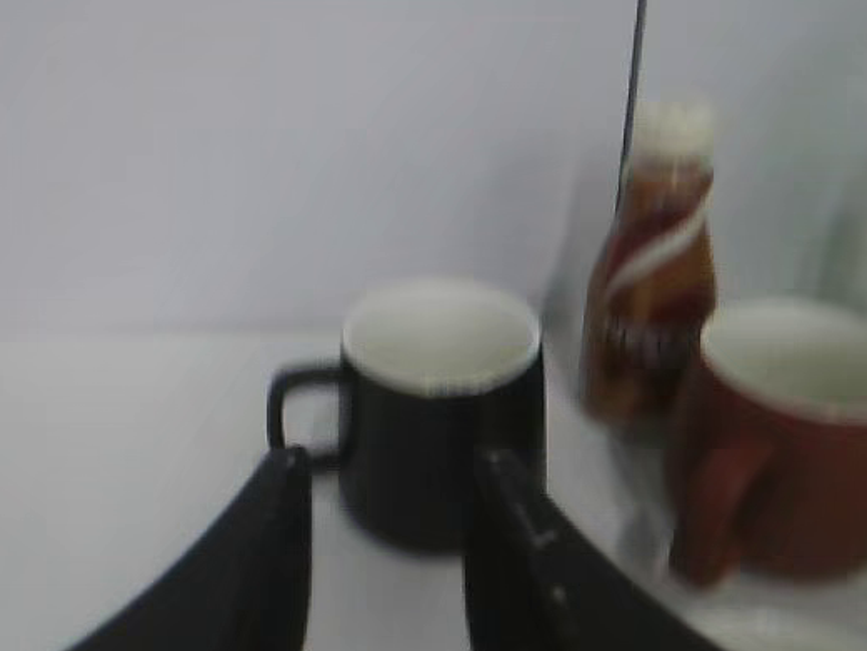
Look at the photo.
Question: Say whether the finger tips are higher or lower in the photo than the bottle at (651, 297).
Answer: Lower.

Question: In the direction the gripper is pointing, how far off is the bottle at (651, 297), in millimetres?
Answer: 237 millimetres.

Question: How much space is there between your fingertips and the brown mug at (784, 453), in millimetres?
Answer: roughly 217 millimetres

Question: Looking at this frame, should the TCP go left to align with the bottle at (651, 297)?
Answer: No.

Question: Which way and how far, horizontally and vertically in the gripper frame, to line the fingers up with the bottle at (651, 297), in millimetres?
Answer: 121 millimetres to the right, 58 millimetres down.

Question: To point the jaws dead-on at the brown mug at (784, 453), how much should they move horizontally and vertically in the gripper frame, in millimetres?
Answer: 140 millimetres to the right, 79 millimetres down.

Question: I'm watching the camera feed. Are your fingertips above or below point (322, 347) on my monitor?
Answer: Below.

